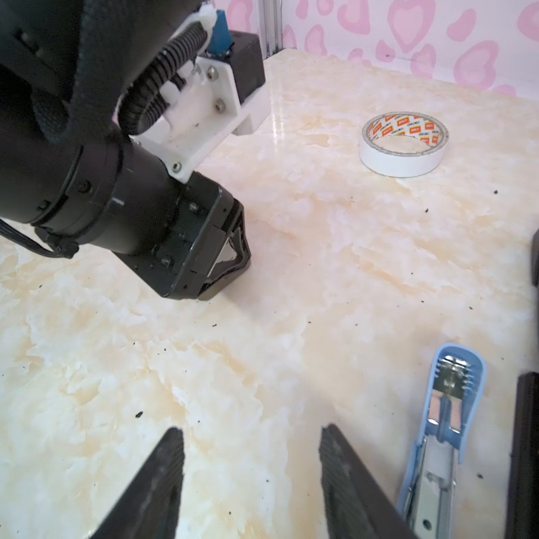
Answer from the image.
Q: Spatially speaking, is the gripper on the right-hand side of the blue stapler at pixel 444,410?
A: no
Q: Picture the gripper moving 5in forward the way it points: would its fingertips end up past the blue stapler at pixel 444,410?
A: yes
